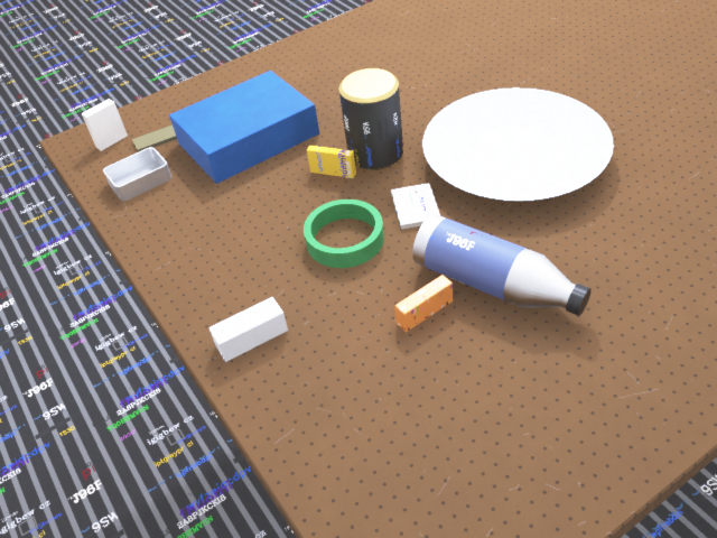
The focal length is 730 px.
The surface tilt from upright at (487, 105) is 58°.
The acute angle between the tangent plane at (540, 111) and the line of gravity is 60°.
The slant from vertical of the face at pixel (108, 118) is 0°.
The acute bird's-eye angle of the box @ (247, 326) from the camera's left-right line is 30°.
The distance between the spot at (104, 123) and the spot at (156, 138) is 72 millimetres.
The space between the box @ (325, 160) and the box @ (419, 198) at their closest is 61 millimetres.
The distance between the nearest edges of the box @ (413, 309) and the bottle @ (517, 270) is 8 millimetres.
